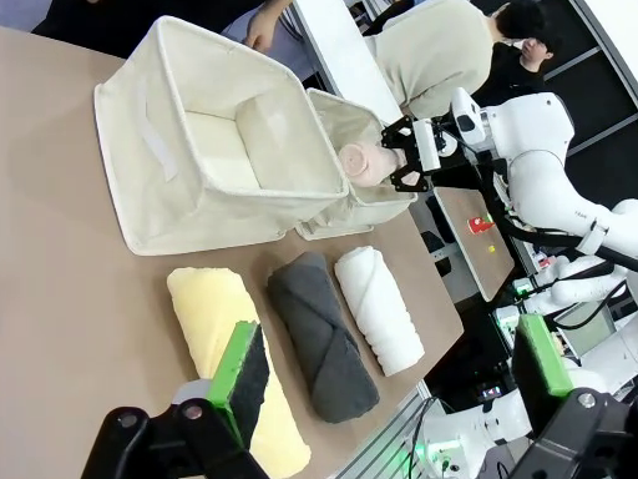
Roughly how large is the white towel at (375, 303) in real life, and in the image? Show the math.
Physical size: about 21.0 cm
Endpoints: (352, 249), (404, 368)
Apparent size = sqrt((404 - 352)^2 + (368 - 249)^2) = 130 px
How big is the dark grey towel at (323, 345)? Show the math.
Physical size: about 20.6 cm
Endpoints: (290, 262), (353, 419)
Apparent size = sqrt((353 - 290)^2 + (419 - 262)^2) = 169 px
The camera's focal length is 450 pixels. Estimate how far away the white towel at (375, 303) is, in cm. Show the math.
Distance = focal length * physical size / apparent size = 450 * 21.0 / 130 = 72.7 cm
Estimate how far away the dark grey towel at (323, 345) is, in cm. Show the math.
Distance = focal length * physical size / apparent size = 450 * 20.6 / 169 = 54.9 cm
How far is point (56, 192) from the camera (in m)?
0.352
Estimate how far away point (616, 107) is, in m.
3.936
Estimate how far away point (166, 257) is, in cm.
44.4
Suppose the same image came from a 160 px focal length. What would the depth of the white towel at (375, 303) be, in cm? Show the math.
Distance = focal length * physical size / apparent size = 160 * 21.0 / 130 = 25.8 cm
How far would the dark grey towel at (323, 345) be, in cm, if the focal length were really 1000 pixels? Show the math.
Distance = focal length * physical size / apparent size = 1000 * 20.6 / 169 = 121.9 cm
